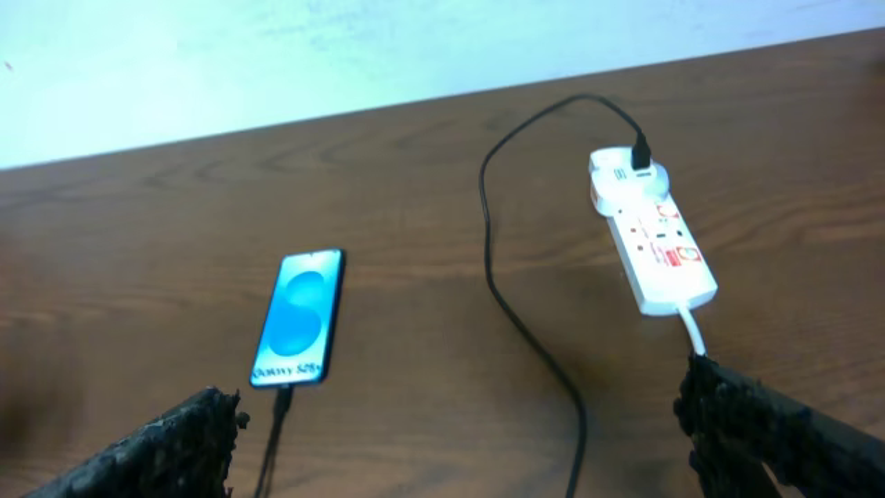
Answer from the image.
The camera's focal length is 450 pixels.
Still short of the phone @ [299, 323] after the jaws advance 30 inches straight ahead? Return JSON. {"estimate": false}
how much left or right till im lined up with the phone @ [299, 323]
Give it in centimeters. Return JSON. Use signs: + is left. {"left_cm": 14.3}
